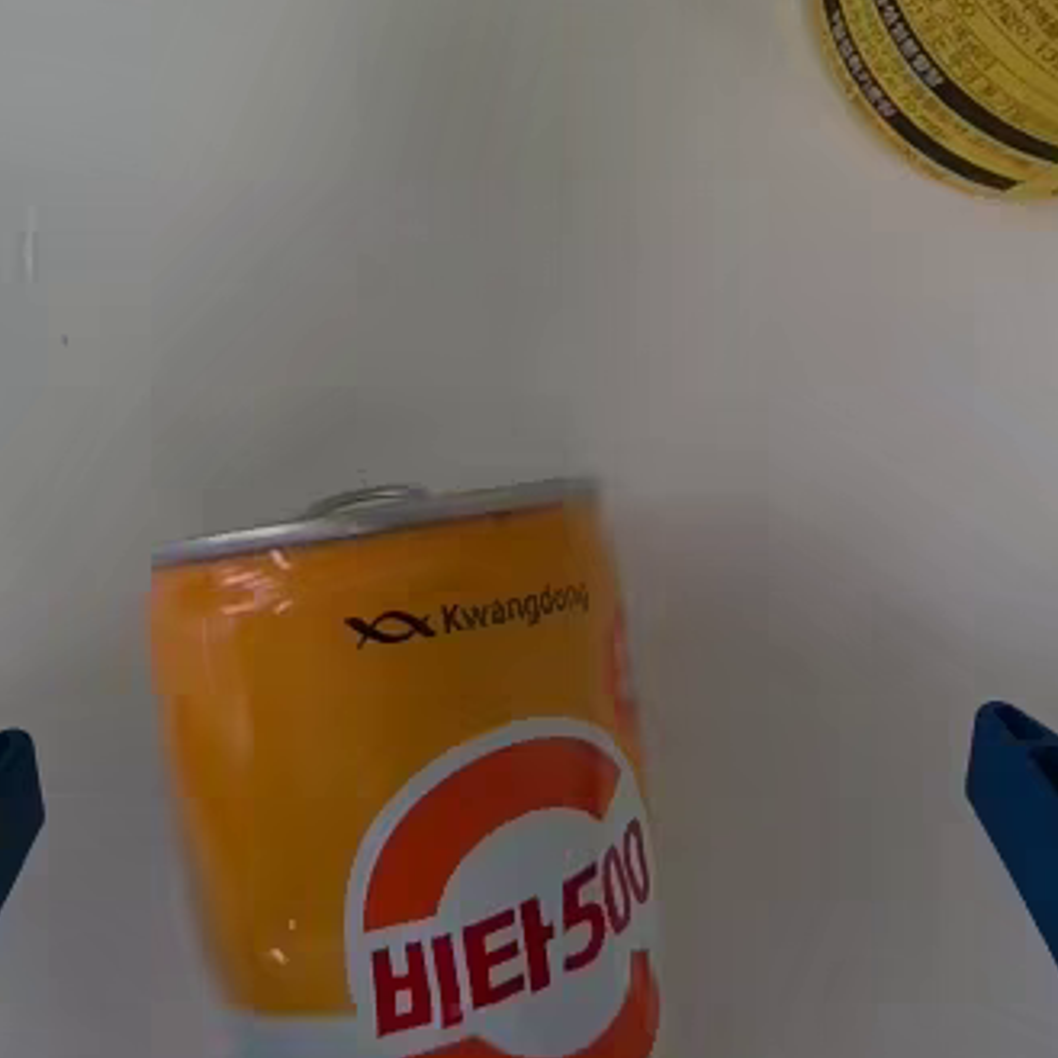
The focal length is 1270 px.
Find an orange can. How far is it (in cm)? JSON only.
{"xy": [416, 811], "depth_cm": 11.5}
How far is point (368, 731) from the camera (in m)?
0.115
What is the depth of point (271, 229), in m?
0.173
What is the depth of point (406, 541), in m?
0.118
